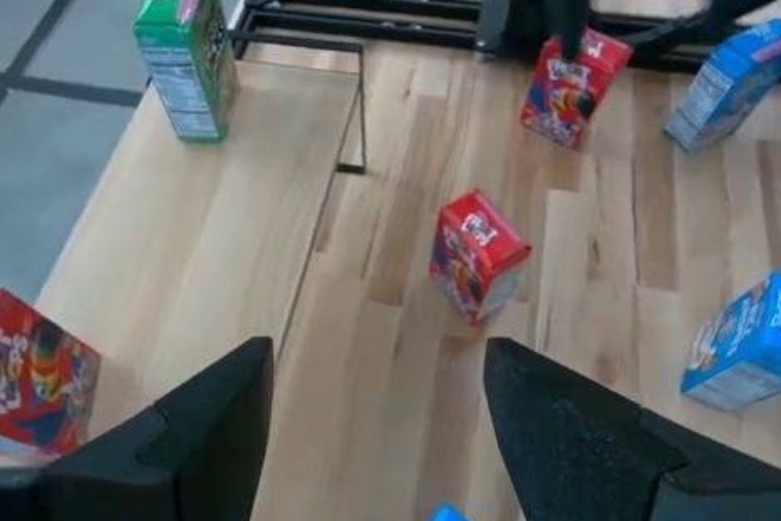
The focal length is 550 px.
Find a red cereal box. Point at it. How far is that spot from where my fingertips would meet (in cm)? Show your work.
Where the fingertips would meet: pixel (387, 364), depth ≈ 11.0 cm
Red cereal box: pixel (570, 86), depth ≈ 56.1 cm
Forward = object depth − fingertip depth = 56.1 − 11.0 = 45.1 cm
Right of the fingertips ≈ 23.3 cm
Down from the fingertips ≈ -20.9 cm
Total distance = √(forward² + right² + down²) = √(45.1² + 23.3² + (-20.9)²) = 54.9 cm
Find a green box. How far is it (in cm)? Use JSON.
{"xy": [178, 29], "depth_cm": 36.9}
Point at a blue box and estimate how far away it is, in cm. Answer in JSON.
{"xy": [760, 345], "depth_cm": 38.9}
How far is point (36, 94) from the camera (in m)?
1.963
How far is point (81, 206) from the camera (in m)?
1.717
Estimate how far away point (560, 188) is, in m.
0.603
